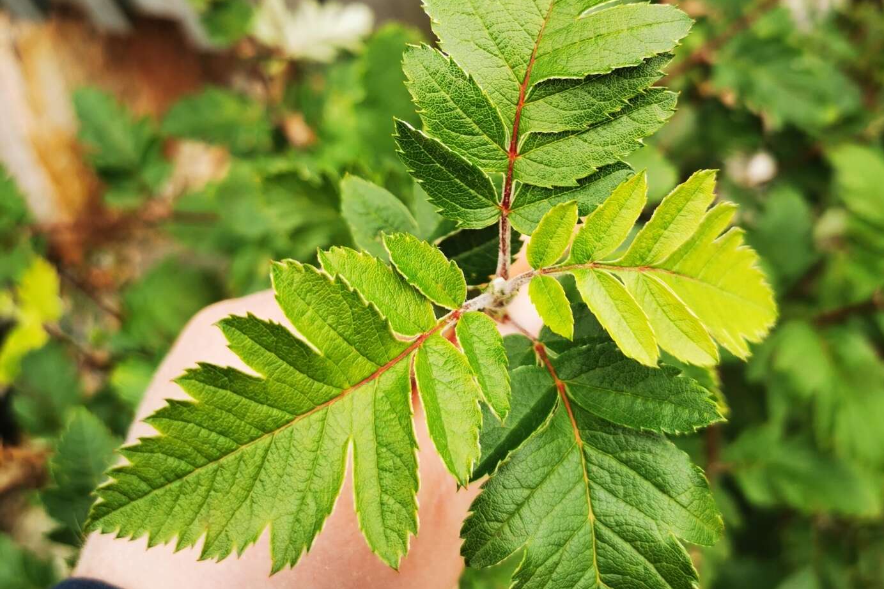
- Guess how far the spot at pixel (218, 510) is from the lens.
- 6.2 inches.
- Guess how far the leaf midrib @ (291, 421) is from the lens.
- 6.3 inches.
- Guess how far the spot at pixel (604, 550) is from the lens.
- 6.5 inches.
